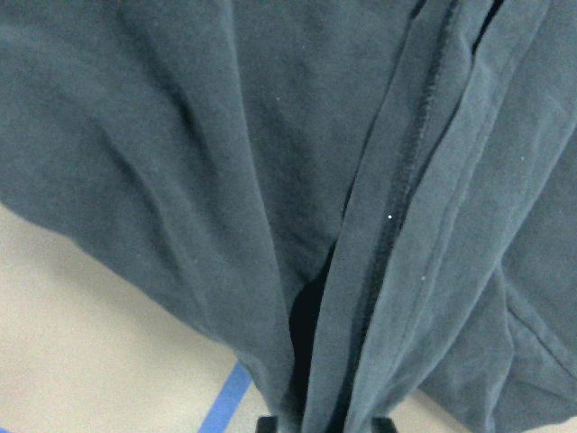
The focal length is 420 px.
Say whether point (x=467, y=118) is located less than 0.38m from the camera that shot this. True or false?

true

what depth is point (x=396, y=352) at
(Unit: m)

0.152m

how far away is point (x=396, y=352) from point (x=284, y=327)
(Unit: m)

0.042m

i need the depth for point (x=22, y=155)
(Unit: m)

0.120m

